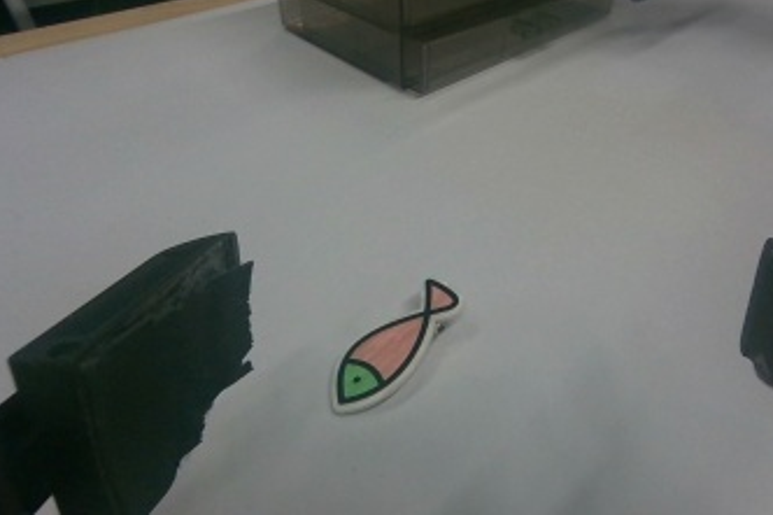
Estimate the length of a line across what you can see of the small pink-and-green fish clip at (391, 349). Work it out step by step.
True span ~ 5.7 cm
Edge pixels: (333, 408), (452, 289)
Span in the image = sqrt((452 - 333)**2 + (408 - 289)**2) = 168 px
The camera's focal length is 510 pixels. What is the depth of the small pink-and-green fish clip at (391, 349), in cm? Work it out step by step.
Depth = focal length * true span / span in the image = 510 * 5.7 / 168 = 17.3 cm
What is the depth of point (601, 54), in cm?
37.6
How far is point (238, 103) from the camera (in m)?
0.294
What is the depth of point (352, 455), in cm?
15.0
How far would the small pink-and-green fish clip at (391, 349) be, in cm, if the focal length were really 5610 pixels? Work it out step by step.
Depth = focal length * true span / span in the image = 5610 * 5.7 / 168 = 190.3 cm
